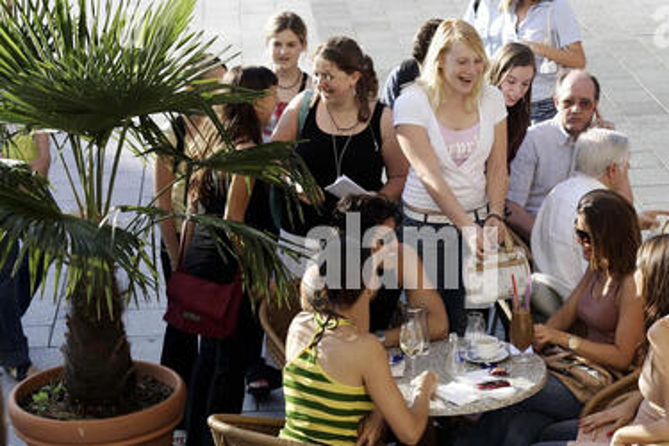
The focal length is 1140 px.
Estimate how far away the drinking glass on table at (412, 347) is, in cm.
428.5
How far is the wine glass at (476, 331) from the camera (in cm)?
449.6
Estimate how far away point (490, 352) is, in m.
4.44
